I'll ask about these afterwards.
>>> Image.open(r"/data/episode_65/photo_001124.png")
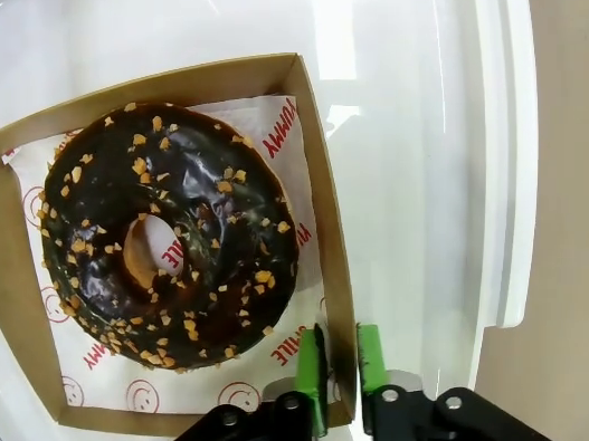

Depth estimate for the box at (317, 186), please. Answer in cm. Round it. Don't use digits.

Thirteen centimetres.

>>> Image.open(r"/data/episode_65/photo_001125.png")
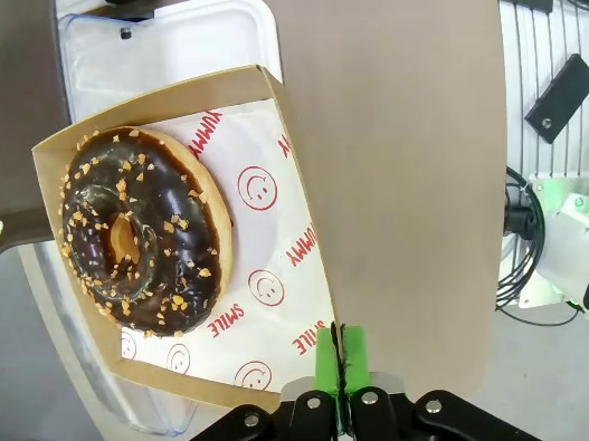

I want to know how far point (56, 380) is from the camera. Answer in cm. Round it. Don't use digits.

One hundred eighty-eight centimetres.

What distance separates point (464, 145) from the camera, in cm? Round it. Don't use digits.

Forty-three centimetres.

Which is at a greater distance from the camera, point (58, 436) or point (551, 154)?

Point (58, 436).

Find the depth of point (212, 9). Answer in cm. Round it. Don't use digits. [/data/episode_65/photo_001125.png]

Thirty-eight centimetres.

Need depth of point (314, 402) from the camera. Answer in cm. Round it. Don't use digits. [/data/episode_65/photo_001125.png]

Ten centimetres.

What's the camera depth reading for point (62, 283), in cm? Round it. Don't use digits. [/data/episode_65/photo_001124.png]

Twelve centimetres.

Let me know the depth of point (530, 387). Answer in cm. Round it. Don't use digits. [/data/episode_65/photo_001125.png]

One hundred forty-six centimetres.

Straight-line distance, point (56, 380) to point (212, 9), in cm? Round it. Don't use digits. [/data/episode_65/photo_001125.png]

Two hundred twenty-five centimetres.

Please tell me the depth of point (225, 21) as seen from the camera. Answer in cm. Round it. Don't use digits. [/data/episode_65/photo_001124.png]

Thirteen centimetres.

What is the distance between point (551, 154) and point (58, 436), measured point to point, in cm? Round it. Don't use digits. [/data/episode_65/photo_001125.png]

Two hundred ninety-one centimetres.

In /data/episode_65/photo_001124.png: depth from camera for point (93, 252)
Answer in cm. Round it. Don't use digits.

Twelve centimetres.

